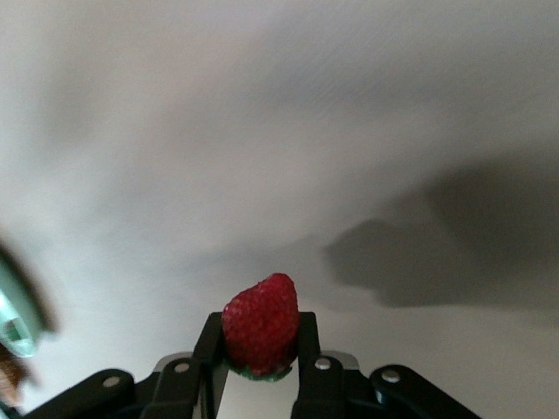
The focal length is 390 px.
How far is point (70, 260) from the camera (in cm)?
34.1
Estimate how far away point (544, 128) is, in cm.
10.8
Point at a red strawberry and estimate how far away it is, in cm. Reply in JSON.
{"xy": [260, 319], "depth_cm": 13.1}
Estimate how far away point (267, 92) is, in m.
0.150
